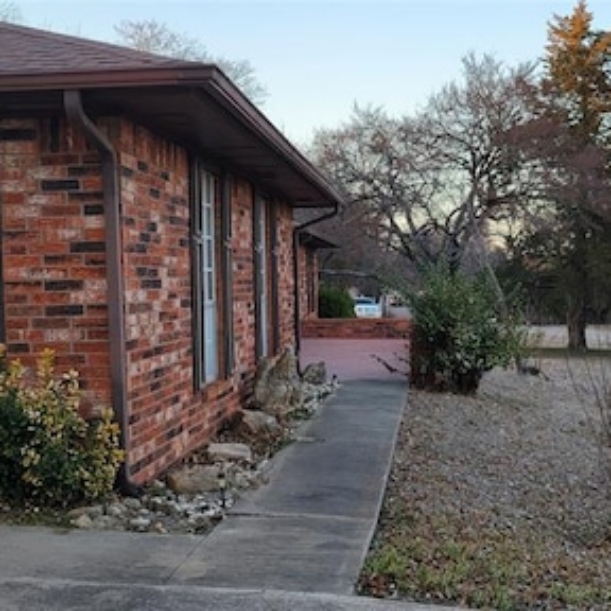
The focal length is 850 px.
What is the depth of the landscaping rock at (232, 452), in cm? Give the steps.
Edges: (205, 451), (252, 452)
Physical size ≈ 36.2 cm
Size in pixels = √((252 − 205)² + (452 − 451)²) = 47 px
Distance from the camera = focal length × physical size / size in pixels = 850 × 36.2 / 47 = 654.7 cm
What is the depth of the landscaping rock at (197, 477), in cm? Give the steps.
Edges: (165, 482), (220, 477)
Physical size ≈ 36.1 cm
Size in pixels = √((220 − 165)² + (482 − 477)²) = 55 px
Distance from the camera = focal length × physical size / size in pixels = 850 × 36.1 / 55 = 557.9 cm
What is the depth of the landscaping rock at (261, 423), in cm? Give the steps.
Edges: (241, 421), (280, 424)
Physical size ≈ 35.5 cm
Size in pixels = √((280 − 241)² + (424 − 421)²) = 39 px
Distance from the camera = focal length × physical size / size in pixels = 850 × 35.5 / 39 = 773.7 cm
